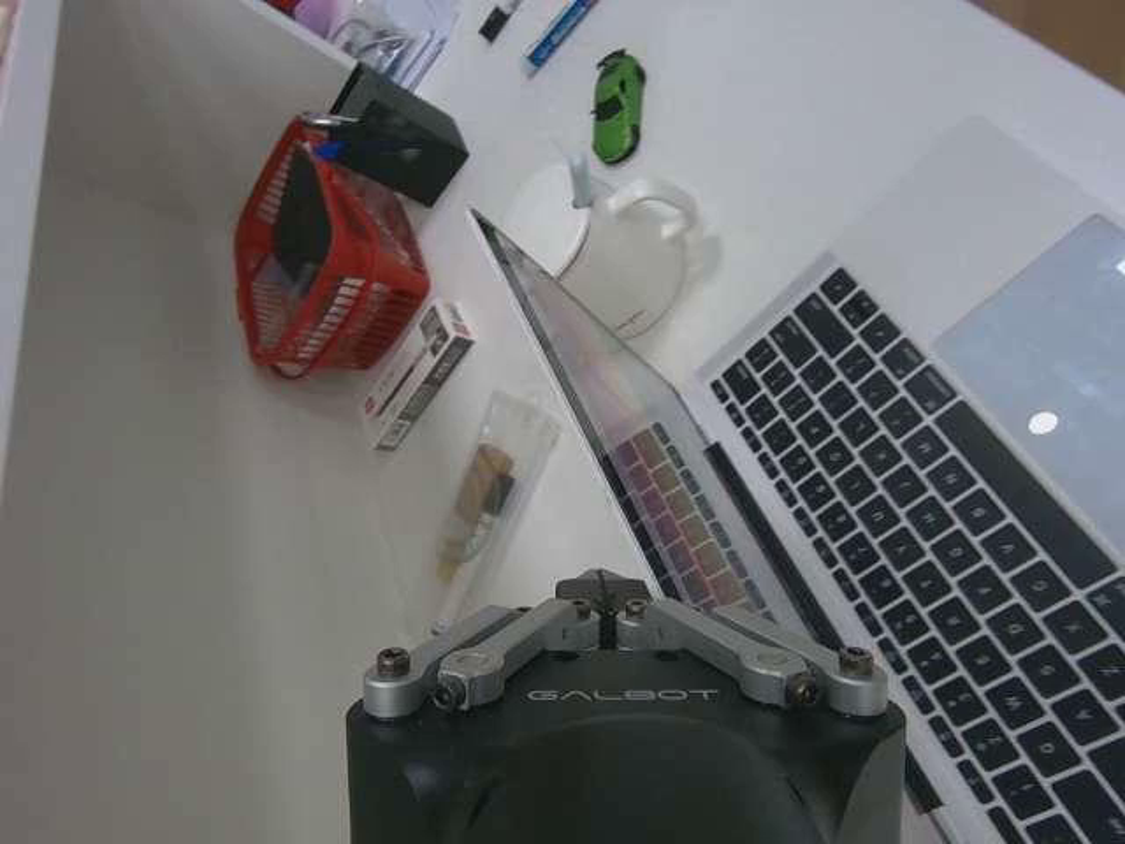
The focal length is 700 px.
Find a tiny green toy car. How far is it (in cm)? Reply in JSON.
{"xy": [619, 92], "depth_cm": 51.2}
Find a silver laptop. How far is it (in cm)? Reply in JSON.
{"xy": [885, 470], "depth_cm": 34.0}
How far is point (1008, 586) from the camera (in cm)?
29.6
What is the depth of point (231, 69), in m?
0.670
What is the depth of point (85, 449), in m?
0.510
